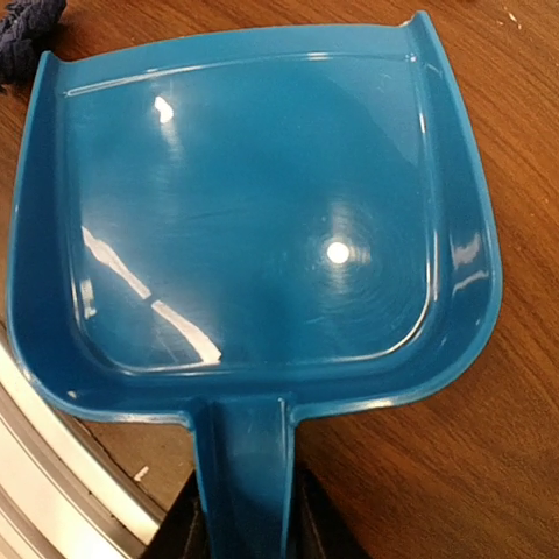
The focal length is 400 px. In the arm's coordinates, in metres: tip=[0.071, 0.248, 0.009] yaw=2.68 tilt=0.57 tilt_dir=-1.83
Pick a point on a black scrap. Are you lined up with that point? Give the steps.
Black scrap: at (11, 61)
Going straight down, the gripper lands at: (252, 488)
Gap right in the image ≈ -0.078 m
Gap up in the image ≈ 0.131 m
Image right, in the arm's axes = (cos(yaw), sin(yaw)) = (cos(2.68), sin(2.68)) = (-0.895, 0.445)
Image up, in the arm's axes = (-sin(yaw), cos(yaw)) = (-0.445, -0.895)
Move = gap right · image right + gap up · image up = -0.078 · (-0.895, 0.445) + 0.131 · (-0.445, -0.895) = (0.012, -0.152) m
Goal = tip + move = (0.071, 0.248) + (0.012, -0.152) = (0.083, 0.096) m
Length of the move = √(0.012² + (-0.152)²) = 0.152 m
Lined up (within 0.02 m)? 0.152 ≥ 0.02, so no
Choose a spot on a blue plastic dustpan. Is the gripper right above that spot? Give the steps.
Blue plastic dustpan: at (254, 249)
Going straight down, the gripper lands at: (252, 488)
Gap right in the image ≈ 0.003 m
Gap up in the image ≈ 0.062 m
Image right, in the arm's axes = (cos(yaw), sin(yaw)) = (cos(2.68), sin(2.68)) = (-0.895, 0.445)
Image up, in the arm's axes = (-sin(yaw), cos(yaw)) = (-0.445, -0.895)
Move = gap right · image right + gap up · image up = 0.003 · (-0.895, 0.445) + 0.062 · (-0.445, -0.895) = (-0.030, -0.054) m
Goal = tip + move = (0.071, 0.248) + (-0.030, -0.054) = (0.041, 0.194) m
Length of the move = √((-0.030)² + (-0.054)²) = 0.062 m
Lined up (within 0.02 m)? 0.062 ≥ 0.02, so no
